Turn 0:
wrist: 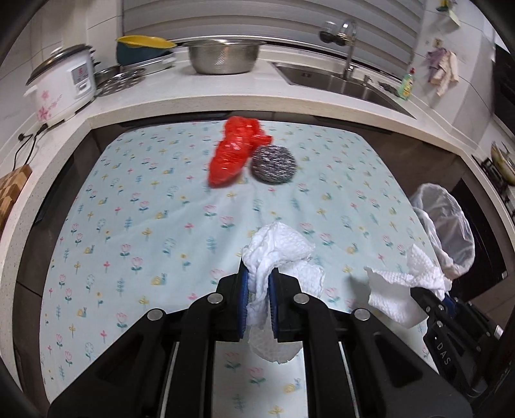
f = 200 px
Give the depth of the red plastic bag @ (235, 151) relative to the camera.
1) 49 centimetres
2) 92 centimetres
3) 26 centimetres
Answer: 3) 26 centimetres
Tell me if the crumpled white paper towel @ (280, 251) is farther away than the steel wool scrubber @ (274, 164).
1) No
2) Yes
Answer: 1) No
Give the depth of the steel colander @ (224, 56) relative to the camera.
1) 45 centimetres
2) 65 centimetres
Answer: 1) 45 centimetres
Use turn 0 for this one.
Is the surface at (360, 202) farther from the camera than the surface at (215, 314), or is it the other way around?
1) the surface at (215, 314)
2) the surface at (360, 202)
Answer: 2) the surface at (360, 202)
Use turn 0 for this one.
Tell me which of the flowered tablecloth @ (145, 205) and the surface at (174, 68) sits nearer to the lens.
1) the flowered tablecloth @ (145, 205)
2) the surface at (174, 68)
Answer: 1) the flowered tablecloth @ (145, 205)
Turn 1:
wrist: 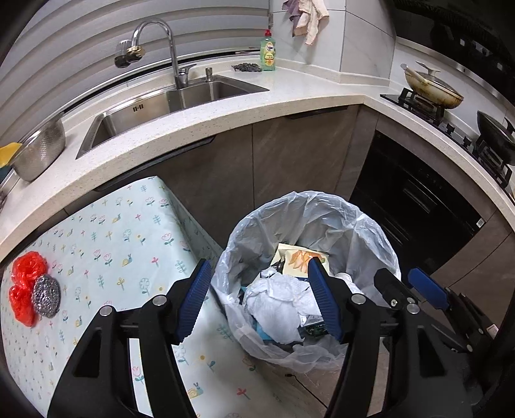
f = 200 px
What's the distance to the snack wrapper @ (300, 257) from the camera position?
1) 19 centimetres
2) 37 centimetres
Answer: 2) 37 centimetres
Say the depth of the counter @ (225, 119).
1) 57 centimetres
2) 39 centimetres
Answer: 2) 39 centimetres
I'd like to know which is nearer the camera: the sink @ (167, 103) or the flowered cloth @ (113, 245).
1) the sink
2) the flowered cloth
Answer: 2) the flowered cloth
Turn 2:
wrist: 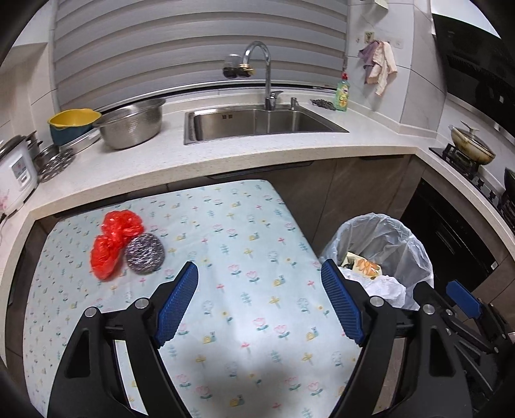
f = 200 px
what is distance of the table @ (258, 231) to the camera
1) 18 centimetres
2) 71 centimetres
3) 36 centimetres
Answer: 3) 36 centimetres
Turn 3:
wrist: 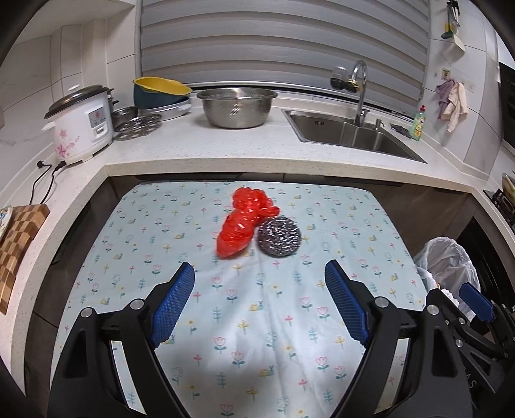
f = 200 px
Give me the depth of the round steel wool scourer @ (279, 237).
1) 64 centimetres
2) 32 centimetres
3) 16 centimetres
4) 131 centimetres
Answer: 2) 32 centimetres
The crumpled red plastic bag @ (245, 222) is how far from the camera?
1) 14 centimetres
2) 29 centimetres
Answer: 2) 29 centimetres
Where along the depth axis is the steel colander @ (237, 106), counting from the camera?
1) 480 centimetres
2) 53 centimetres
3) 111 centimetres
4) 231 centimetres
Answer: 2) 53 centimetres
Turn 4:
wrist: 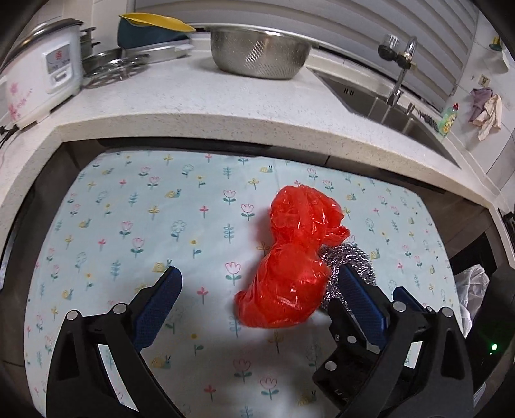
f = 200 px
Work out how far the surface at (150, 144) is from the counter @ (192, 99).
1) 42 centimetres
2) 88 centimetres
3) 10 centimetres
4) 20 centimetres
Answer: 3) 10 centimetres
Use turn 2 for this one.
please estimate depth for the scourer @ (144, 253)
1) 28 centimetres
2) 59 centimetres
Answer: 1) 28 centimetres
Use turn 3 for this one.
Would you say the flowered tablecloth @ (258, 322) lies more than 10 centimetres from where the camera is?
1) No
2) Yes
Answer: 2) Yes
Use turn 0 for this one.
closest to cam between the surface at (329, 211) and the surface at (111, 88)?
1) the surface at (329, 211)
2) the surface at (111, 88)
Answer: 1) the surface at (329, 211)
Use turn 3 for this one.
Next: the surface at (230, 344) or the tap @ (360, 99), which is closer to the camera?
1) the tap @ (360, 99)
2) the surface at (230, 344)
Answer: 2) the surface at (230, 344)
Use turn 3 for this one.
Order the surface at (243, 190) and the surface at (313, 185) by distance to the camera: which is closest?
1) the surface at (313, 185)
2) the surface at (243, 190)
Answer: 2) the surface at (243, 190)
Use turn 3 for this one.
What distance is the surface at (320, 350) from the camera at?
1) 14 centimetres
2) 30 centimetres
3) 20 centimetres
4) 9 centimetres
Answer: 3) 20 centimetres
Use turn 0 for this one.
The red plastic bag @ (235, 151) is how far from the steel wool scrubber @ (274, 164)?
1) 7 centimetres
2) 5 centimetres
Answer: 1) 7 centimetres
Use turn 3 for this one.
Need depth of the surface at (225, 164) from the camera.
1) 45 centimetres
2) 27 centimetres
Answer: 1) 45 centimetres
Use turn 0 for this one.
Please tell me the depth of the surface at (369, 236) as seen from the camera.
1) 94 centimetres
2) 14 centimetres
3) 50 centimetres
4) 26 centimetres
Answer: 4) 26 centimetres
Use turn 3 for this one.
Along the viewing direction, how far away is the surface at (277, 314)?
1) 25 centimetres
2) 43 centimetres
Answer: 1) 25 centimetres
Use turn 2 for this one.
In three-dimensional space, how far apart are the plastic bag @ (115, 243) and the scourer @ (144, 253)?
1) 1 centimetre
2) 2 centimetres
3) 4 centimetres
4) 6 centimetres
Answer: 4) 6 centimetres
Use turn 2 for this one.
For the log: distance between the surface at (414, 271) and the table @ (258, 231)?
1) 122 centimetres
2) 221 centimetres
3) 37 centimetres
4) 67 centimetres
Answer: 3) 37 centimetres
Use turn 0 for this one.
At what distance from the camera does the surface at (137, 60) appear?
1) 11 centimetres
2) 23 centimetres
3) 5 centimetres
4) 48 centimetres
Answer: 4) 48 centimetres
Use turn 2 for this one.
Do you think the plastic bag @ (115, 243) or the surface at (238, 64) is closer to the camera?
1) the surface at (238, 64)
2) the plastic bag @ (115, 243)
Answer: 2) the plastic bag @ (115, 243)
